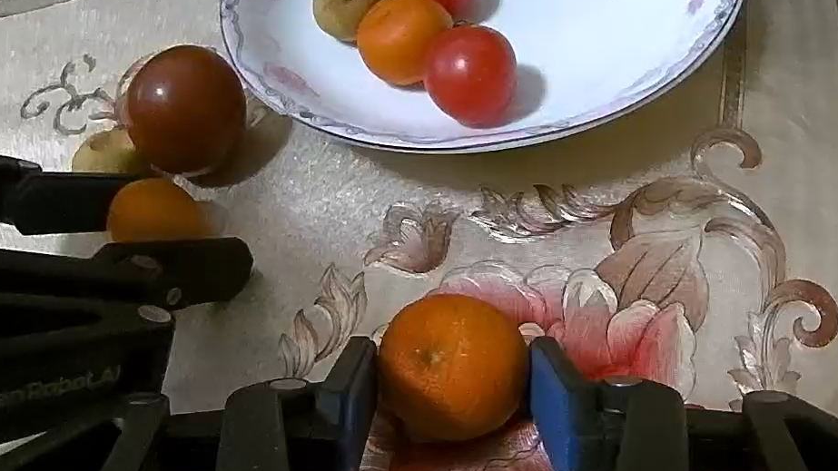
- Which of the orange fruit at pixel column 449, row 356 or the red tomato at pixel column 469, row 78 survives longer if the picture is cropped downward from its top?
= the orange fruit
- After mirroring the image left-to-right, which would appear higher, the red tomato at pixel column 469, row 78 or the orange fruit at pixel column 449, row 356?
= the red tomato
